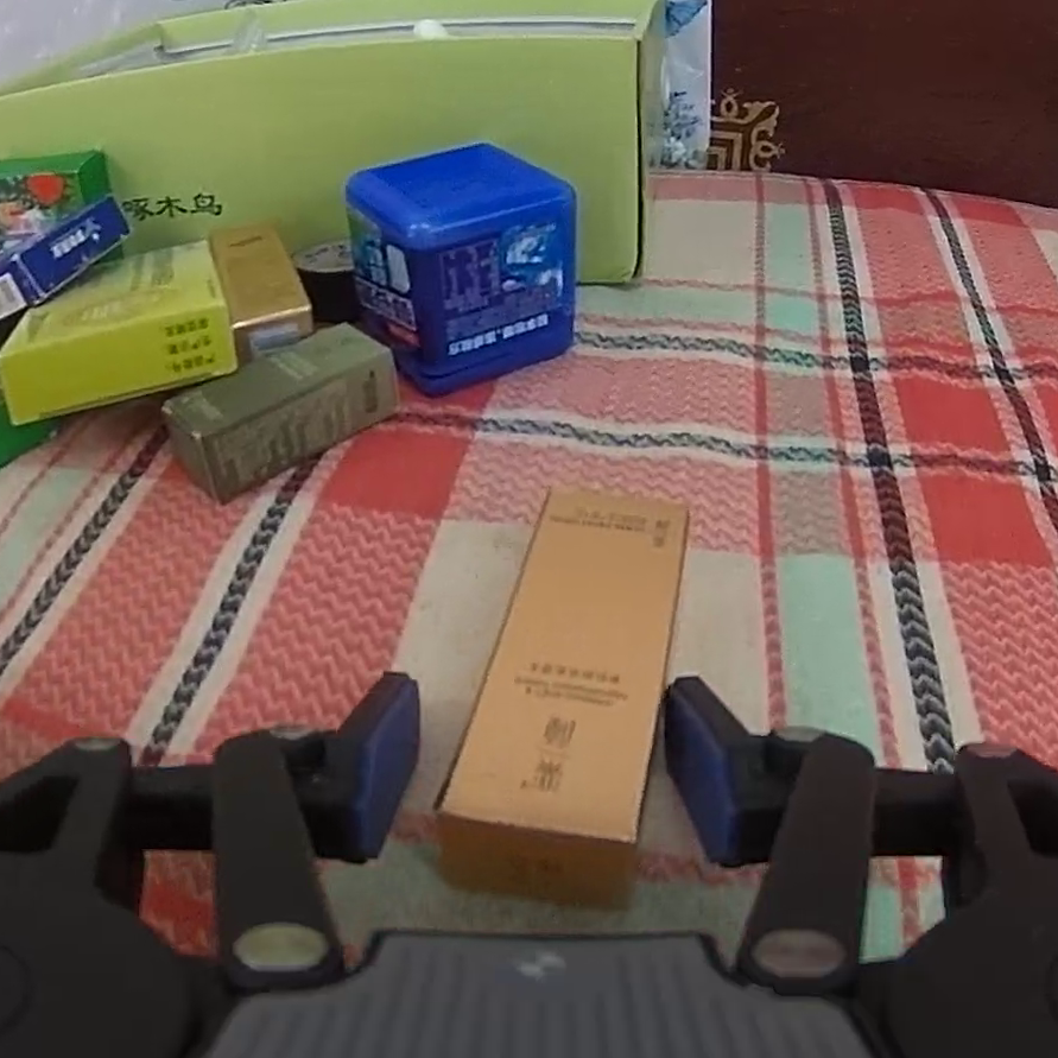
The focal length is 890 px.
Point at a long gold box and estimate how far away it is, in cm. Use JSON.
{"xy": [571, 694], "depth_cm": 13.0}
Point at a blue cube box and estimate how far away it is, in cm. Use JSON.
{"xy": [464, 267], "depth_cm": 23.7}
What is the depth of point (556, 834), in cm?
11.3
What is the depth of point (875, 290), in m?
0.304
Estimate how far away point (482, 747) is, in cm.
12.3
